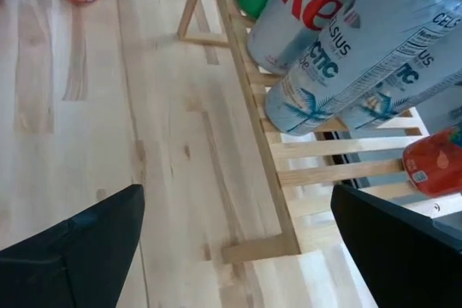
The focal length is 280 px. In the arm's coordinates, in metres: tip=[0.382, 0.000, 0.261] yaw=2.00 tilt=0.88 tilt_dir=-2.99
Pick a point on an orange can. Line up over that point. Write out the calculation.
Orange can: at (449, 158)
Spot straight below the gripper: (159, 263)
Error right in the picture ≈ 0.238 m
Error up in the picture ≈ 0.079 m
Picture right, in the arm's axes = (cos(yaw), sin(yaw)) = (cos(2.00), sin(2.00)) = (-0.416, 0.909)
Picture up, in the arm's axes = (-sin(yaw), cos(yaw)) = (-0.909, -0.416)
Move = error right · picture right + error up · picture up = 0.238 · (-0.416, 0.909) + 0.079 · (-0.909, -0.416) = (-0.171, 0.183) m
Goal = tip + move = (0.382, 0.000) + (-0.171, 0.183) = (0.211, 0.183) m
Length of the move = √((-0.171)² + 0.183²) = 0.250 m
Already lined up (within 0.02 m)? 0.250 ≥ 0.02, so no
